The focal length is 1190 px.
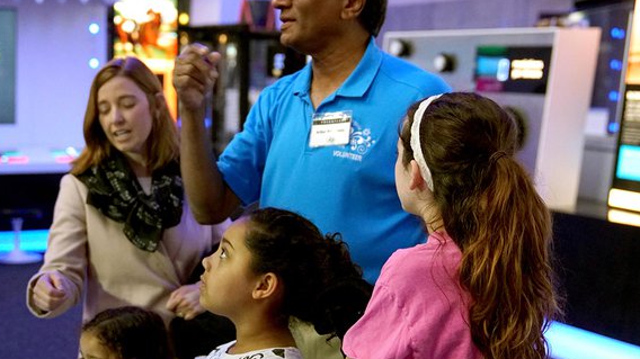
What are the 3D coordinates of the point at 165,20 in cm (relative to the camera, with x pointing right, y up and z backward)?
(-243, 249, -1857)

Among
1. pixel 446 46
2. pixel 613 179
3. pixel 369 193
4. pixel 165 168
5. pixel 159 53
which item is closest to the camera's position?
pixel 369 193

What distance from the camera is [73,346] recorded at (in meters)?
6.24

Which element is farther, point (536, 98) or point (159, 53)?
point (159, 53)

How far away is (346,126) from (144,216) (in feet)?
1.86

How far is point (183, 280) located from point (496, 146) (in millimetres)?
1253

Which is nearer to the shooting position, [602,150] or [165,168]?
[165,168]

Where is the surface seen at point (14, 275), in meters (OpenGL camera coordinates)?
(-2.20, -0.69, -8.43)

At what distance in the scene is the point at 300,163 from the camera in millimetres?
2439

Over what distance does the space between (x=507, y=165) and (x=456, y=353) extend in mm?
278

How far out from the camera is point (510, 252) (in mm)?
1671

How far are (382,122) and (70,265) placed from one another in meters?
0.85

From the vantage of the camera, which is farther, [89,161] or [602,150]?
[602,150]

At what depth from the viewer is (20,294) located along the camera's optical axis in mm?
7696

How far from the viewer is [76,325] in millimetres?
6753

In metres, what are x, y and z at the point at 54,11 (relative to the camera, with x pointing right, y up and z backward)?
(-2.35, 1.49, -10.46)

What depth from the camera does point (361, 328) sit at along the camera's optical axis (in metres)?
1.70

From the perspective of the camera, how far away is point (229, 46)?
11.9m

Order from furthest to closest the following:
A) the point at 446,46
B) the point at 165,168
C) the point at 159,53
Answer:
the point at 159,53 > the point at 446,46 > the point at 165,168

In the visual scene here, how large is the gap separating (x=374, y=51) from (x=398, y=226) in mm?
384

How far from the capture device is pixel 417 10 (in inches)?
680

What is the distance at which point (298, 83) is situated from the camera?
102 inches

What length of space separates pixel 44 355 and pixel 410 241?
13.1 feet
